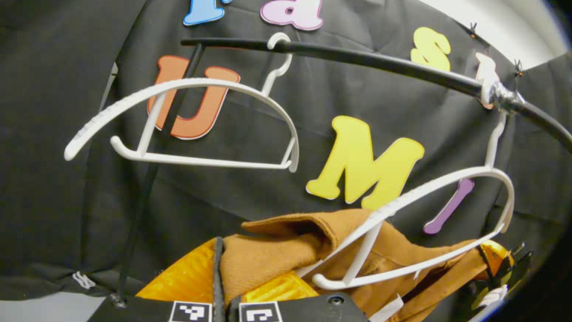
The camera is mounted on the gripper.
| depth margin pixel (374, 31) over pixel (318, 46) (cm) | 45 |
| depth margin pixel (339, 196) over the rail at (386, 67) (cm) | 51 |
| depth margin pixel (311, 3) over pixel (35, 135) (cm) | 24 |
